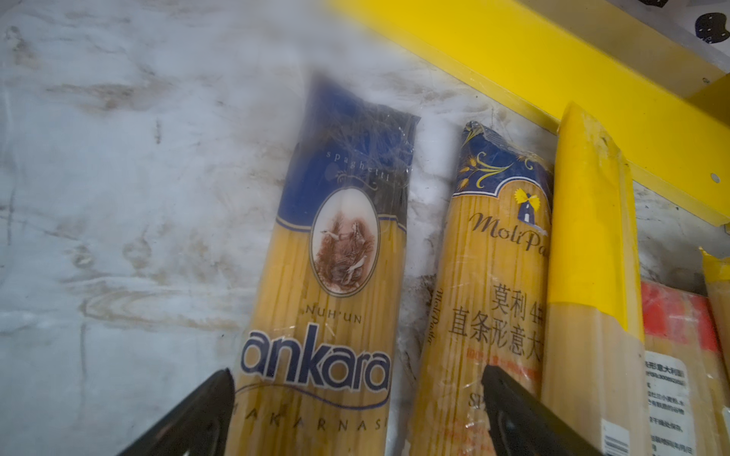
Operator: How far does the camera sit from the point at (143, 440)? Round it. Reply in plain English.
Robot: Somewhere near 6 centimeters.
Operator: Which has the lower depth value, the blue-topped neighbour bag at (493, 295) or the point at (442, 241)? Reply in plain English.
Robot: It's the blue-topped neighbour bag at (493, 295).
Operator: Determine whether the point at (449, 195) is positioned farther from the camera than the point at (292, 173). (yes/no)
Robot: yes
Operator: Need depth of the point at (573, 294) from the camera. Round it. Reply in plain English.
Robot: Somewhere near 14 centimeters.
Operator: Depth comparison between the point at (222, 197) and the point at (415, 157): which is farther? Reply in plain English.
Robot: The point at (415, 157) is deeper.
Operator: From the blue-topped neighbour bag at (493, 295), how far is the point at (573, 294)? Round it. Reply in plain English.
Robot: It's about 4 centimeters.
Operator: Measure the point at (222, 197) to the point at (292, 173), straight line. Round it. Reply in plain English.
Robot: Around 5 centimeters, point to point.
